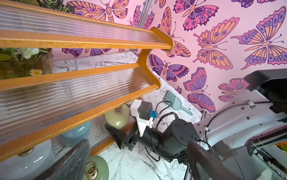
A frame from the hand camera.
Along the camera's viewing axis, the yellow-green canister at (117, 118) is 29.0 cm out.
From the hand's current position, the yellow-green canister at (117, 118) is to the left.
